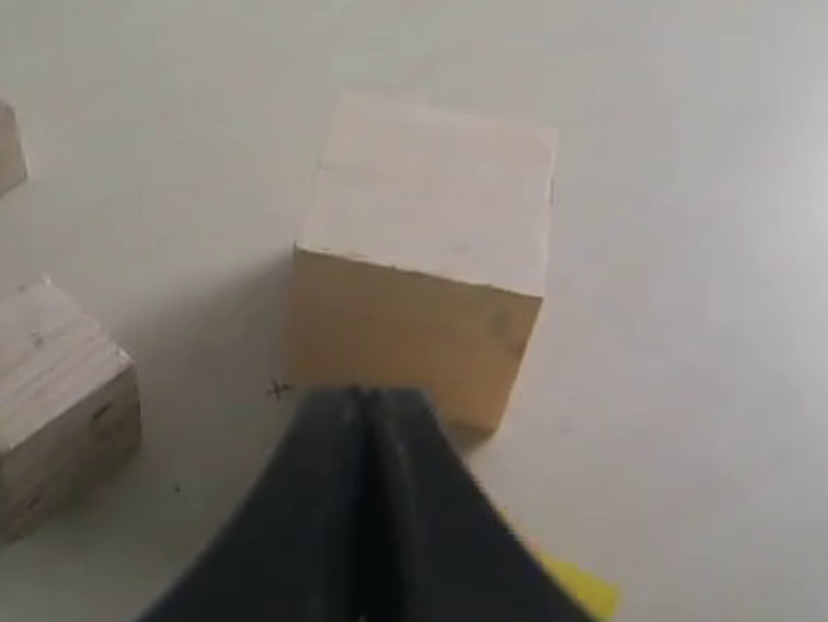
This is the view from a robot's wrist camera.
how much to nudge the hand left or right for the grainy wood cube at (27,394)
In cm, please.
left 10.4
Along the line the hand is pointing, how far ahead of the fingertips does the grainy wood cube at (27,394) lie? In cm, please. Digits only.
18.5
